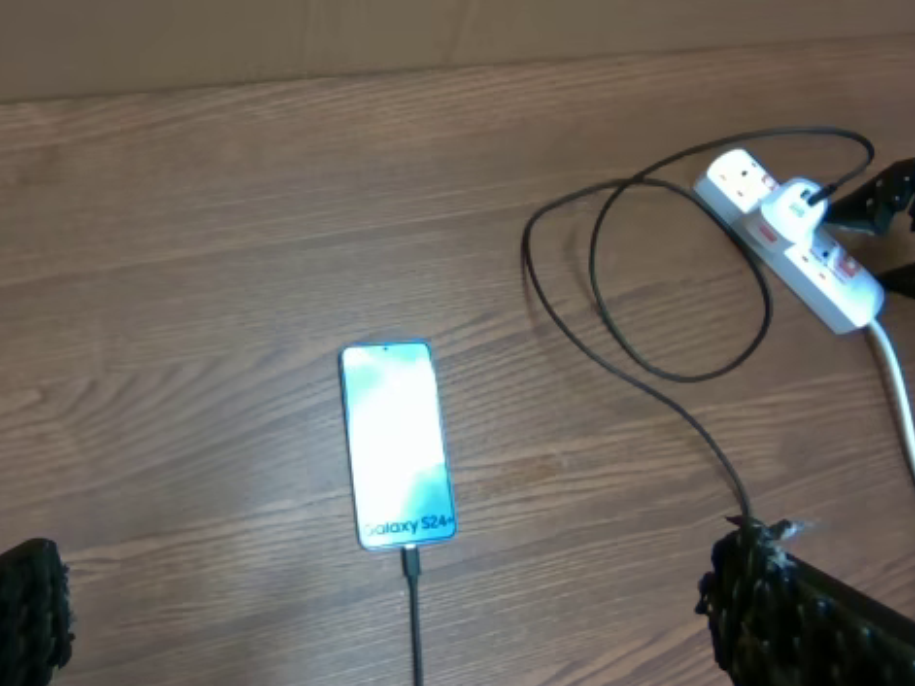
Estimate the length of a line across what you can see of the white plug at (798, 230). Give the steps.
True size: about 20.3 cm
Edge pixels: (724, 156), (878, 310)
Size in pixels = sqrt((878 - 724)^2 + (310 - 156)^2) = 218 px
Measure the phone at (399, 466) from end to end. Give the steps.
True size: about 15.4 cm
Edge pixels: (387, 345), (408, 542)
Size in pixels = sqrt((408 - 387)^2 + (542 - 345)^2) = 198 px
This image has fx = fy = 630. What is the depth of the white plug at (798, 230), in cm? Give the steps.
Distance = focal length * true size / size in pixels = 630 * 20.3 / 218 = 58.7 cm
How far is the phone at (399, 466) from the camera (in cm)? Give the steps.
Distance = focal length * true size / size in pixels = 630 * 15.4 / 198 = 49.0 cm
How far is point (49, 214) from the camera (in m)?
0.509
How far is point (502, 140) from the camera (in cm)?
60.6
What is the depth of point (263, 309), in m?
0.517
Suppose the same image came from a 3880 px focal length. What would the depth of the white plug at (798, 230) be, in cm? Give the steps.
Distance = focal length * true size / size in pixels = 3880 * 20.3 / 218 = 361.3 cm
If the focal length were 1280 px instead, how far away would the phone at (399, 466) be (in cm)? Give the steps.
Distance = focal length * true size / size in pixels = 1280 * 15.4 / 198 = 99.6 cm
